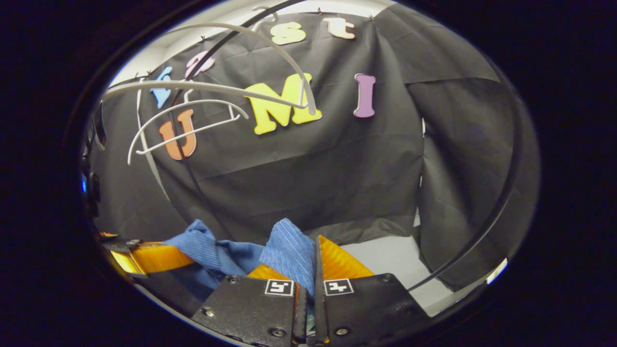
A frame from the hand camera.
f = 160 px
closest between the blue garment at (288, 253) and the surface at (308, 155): The blue garment at (288, 253)
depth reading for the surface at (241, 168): 69.2 cm
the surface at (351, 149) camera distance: 75.0 cm
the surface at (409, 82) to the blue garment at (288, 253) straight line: 94.3 cm
